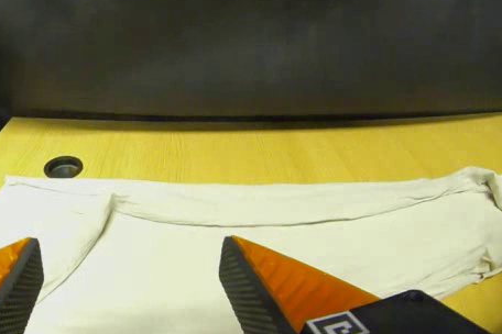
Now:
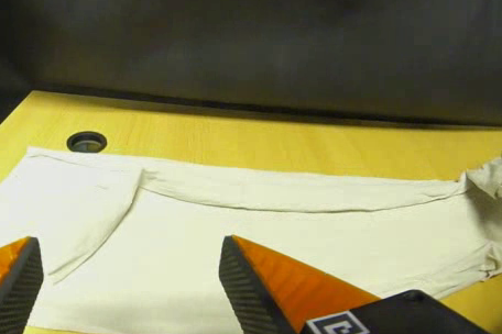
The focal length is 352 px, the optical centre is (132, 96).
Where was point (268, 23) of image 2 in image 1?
[233, 35]
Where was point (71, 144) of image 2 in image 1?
[48, 170]
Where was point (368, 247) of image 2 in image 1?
[352, 258]
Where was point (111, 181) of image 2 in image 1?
[86, 206]
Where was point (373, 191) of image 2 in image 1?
[357, 198]
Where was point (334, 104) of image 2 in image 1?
[313, 109]
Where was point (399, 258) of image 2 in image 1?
[388, 265]
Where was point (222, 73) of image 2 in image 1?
[193, 88]
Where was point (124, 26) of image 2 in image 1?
[89, 50]
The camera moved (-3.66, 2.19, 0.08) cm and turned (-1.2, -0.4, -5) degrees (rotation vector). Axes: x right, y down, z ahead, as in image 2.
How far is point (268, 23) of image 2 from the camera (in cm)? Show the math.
Match in image 1: (233, 35)
Lens distortion: too large to triangulate
Estimated depth ≈ 42.0 cm
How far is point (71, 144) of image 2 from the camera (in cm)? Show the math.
Match in image 1: (48, 170)
Lens distortion: too large to triangulate
Estimated depth ≈ 46.2 cm
